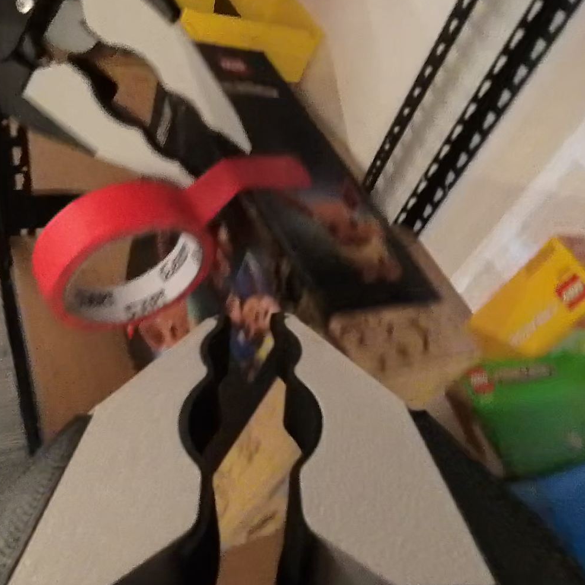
Operator: the depth at the spot at (471,225)? Round it.
Robot: 29 inches.
Operator: Of the spot at (381,369) and the spot at (527,232), which lies nearer to the camera?
Robot: The spot at (381,369).
Operator: Along the viewing direction, how far away is the spot at (332,34)? Round it.
Robot: 39 inches.
Operator: Estimate how far from the lens the spot at (434,176) is. Round it.
Robot: 31 inches.
Operator: From the camera, how far is the spot at (341,524)? Round it.
Robot: 3 inches.
Operator: Measure the straight-line distance from the spot at (381,369) to the spot at (457,576). Round it.
Robot: 5 inches.
